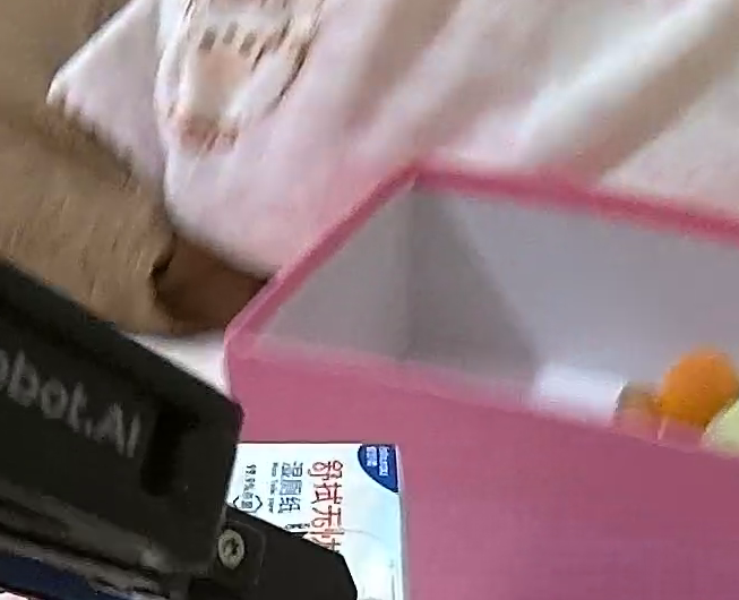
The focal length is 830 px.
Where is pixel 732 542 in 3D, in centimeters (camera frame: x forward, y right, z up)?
(24.0, 11.6, -7.0)

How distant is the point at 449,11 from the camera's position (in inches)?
17.93

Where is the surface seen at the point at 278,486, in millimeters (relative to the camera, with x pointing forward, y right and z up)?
(155, -17, -35)

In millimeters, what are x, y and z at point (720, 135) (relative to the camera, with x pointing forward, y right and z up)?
(428, 190, 98)

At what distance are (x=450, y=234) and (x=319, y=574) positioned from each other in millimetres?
348

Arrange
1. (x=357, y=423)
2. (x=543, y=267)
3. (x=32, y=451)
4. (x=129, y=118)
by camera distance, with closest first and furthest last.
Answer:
(x=32, y=451)
(x=357, y=423)
(x=543, y=267)
(x=129, y=118)

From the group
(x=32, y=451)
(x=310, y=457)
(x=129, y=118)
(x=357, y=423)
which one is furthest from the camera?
(x=129, y=118)

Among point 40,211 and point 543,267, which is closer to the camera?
point 543,267

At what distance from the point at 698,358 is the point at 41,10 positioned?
1.562 feet

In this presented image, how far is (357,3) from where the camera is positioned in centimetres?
45.9

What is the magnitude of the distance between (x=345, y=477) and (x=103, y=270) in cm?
36.7

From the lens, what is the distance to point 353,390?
269 mm

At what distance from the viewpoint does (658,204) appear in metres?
0.411

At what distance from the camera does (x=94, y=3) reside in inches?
21.01

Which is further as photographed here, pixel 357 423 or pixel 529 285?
pixel 529 285

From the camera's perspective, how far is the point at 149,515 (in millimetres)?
87

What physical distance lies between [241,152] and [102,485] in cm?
41.7

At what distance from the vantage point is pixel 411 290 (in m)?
0.483

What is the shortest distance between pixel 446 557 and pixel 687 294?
0.218 metres

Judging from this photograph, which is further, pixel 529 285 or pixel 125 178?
pixel 125 178

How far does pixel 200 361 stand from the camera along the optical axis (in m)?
0.473

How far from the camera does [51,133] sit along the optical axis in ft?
1.718

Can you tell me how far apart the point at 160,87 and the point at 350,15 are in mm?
124
